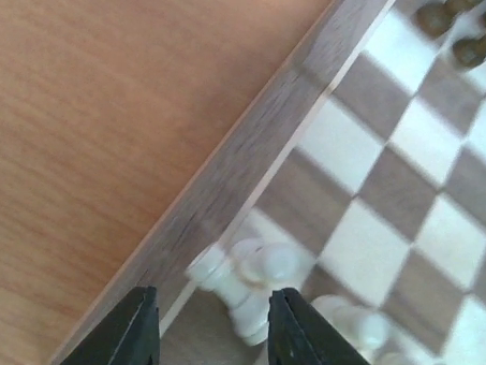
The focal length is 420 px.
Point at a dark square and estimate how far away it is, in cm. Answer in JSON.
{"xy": [395, 190], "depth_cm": 16.8}
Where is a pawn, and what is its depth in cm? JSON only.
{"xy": [435, 16], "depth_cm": 18.6}
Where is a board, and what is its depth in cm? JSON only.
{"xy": [380, 158], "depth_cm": 17.0}
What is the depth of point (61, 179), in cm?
15.9
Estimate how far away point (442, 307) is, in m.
0.161
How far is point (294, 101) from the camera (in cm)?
16.4
